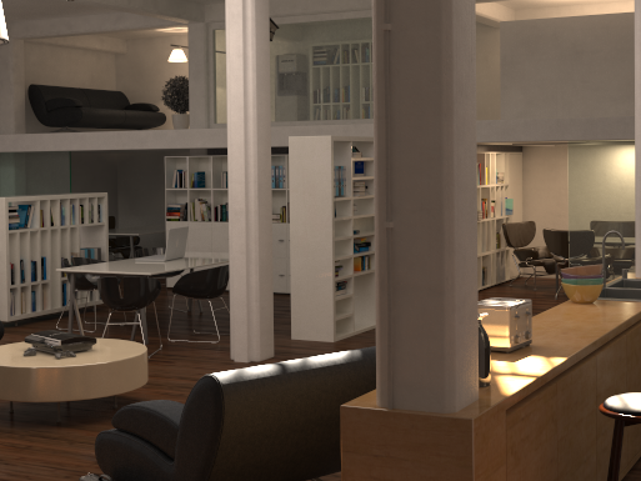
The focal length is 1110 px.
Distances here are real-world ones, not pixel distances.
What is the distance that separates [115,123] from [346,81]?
21.8 ft

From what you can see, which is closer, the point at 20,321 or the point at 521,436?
the point at 521,436

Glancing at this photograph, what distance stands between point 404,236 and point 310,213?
929cm

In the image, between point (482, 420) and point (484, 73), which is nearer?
point (482, 420)

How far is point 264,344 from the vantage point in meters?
13.3

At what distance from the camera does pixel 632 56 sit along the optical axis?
17698mm

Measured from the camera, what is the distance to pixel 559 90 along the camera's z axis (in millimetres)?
18274

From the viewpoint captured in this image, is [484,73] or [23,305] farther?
[484,73]

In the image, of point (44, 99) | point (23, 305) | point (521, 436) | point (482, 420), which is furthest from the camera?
point (44, 99)

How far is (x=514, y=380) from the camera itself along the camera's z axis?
6070mm

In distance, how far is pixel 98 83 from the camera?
25.9 metres

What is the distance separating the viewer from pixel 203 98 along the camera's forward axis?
20.8m

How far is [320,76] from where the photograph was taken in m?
19.8

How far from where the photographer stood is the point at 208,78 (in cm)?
2076

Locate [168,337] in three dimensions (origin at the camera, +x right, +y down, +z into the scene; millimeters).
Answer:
(-2033, 1296, 14813)

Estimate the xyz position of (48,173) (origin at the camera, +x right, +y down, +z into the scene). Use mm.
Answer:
(-5419, -1344, 21942)

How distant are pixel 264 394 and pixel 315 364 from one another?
47cm

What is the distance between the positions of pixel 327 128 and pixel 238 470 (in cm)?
1234

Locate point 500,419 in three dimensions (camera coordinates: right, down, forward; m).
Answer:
(0.89, 0.89, 5.56)

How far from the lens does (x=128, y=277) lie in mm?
13439

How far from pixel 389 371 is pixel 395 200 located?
827 millimetres

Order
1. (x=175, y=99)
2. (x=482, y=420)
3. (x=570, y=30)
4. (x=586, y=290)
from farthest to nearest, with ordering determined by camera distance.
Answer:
1. (x=175, y=99)
2. (x=570, y=30)
3. (x=586, y=290)
4. (x=482, y=420)

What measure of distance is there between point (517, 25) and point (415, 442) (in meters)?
14.2
